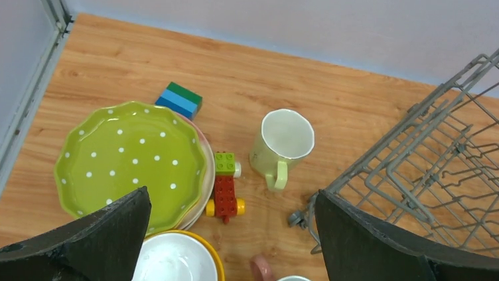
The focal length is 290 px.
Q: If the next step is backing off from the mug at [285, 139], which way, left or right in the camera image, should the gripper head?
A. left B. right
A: A
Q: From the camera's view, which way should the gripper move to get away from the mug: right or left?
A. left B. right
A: A
